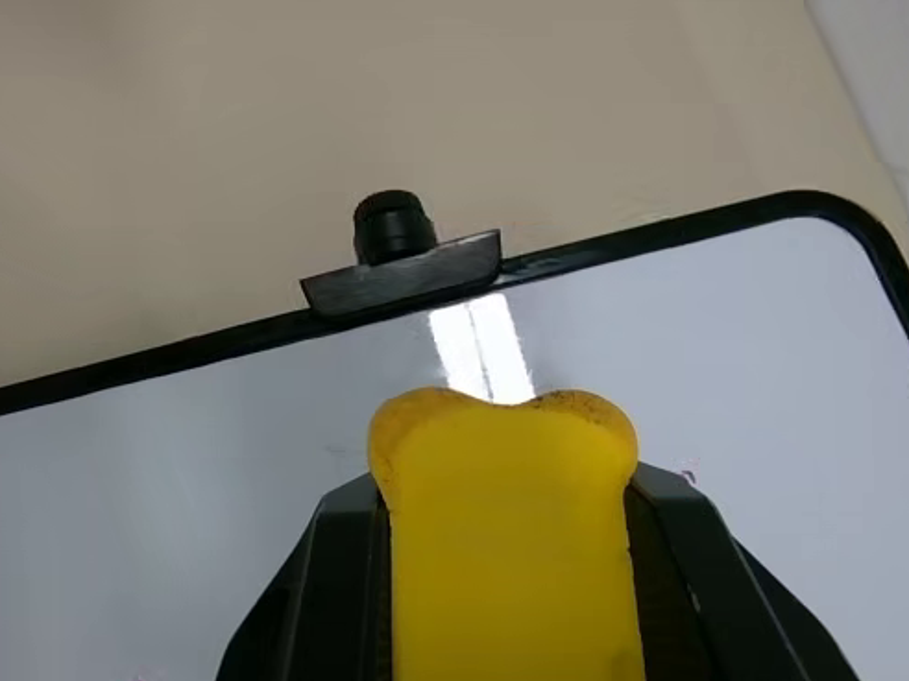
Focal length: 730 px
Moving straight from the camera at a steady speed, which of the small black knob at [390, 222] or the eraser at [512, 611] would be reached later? The small black knob.
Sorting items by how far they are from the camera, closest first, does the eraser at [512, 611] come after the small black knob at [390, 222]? No.
